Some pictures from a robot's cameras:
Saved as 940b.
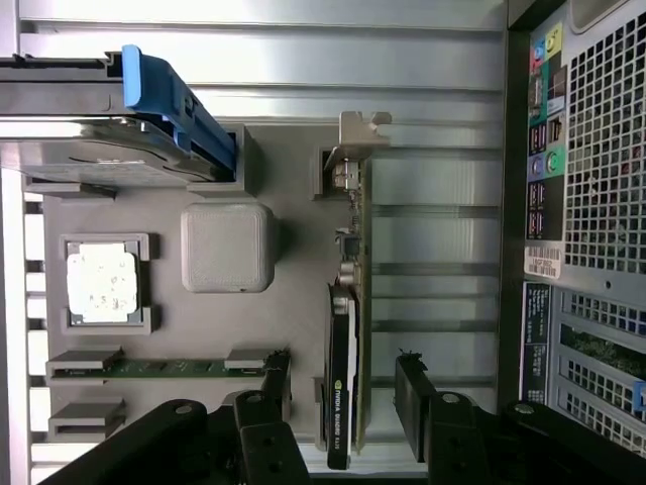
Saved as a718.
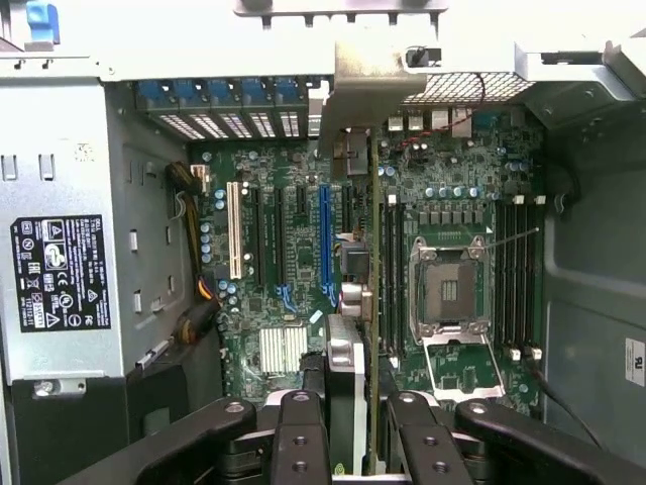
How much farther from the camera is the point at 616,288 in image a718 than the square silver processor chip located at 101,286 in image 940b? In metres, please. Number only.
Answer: 0.041
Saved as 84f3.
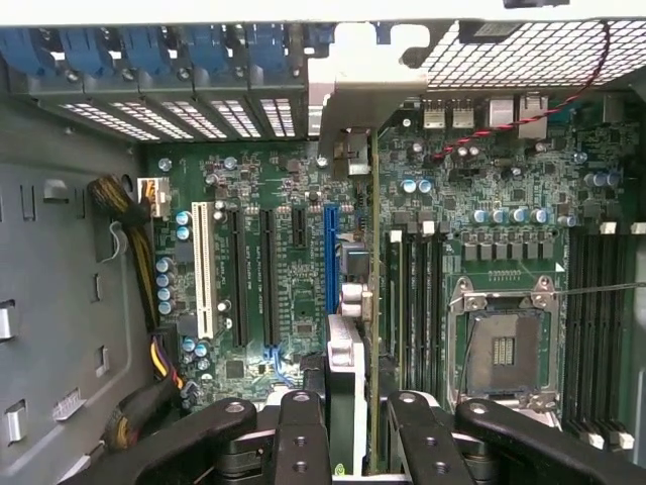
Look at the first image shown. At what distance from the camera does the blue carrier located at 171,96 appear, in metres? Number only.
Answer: 0.118
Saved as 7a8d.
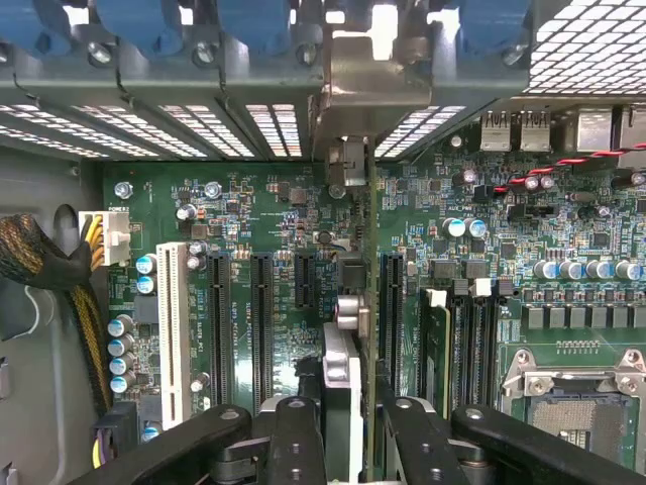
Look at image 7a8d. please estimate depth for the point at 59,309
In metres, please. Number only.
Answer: 0.165
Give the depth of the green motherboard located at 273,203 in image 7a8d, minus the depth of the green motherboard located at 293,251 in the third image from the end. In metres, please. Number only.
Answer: -0.179
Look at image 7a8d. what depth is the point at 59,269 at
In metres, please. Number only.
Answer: 0.129
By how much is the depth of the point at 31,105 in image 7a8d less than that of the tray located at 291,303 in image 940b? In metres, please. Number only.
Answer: 0.177
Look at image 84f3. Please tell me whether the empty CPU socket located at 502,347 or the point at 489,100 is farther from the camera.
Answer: empty CPU socket located at 502,347
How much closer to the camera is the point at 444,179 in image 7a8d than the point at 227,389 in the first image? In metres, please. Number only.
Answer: 0.080
